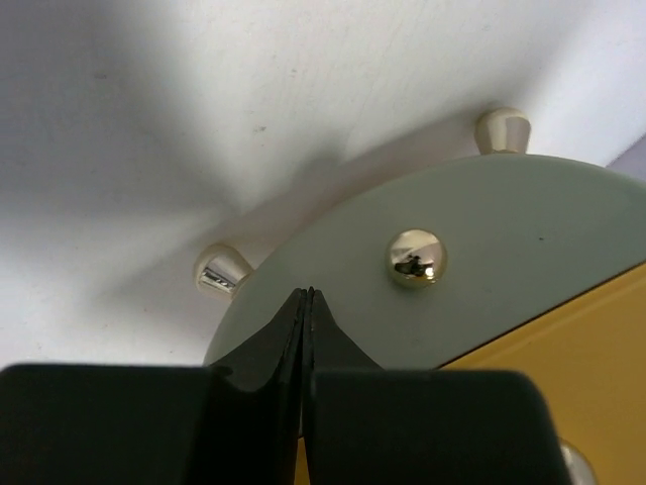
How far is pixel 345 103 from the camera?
5.95 inches

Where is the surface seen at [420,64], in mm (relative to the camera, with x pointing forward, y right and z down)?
(151, 37, -71)

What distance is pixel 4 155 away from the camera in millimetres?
109

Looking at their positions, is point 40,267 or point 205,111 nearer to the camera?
point 205,111

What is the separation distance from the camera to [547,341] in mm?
123

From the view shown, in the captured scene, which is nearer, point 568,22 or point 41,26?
point 41,26

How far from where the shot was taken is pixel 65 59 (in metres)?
0.095

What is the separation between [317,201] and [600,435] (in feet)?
0.475

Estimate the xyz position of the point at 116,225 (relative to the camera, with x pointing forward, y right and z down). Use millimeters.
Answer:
(152, -80, -9)

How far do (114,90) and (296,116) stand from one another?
0.061m

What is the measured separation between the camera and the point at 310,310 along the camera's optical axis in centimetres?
11.4

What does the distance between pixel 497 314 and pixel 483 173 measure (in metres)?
0.057

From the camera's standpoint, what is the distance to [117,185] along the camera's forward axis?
0.446 ft

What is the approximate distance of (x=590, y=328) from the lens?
0.123 meters

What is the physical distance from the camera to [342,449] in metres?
0.030

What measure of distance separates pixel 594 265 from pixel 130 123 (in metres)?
0.155

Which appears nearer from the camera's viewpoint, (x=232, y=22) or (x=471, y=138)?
(x=232, y=22)
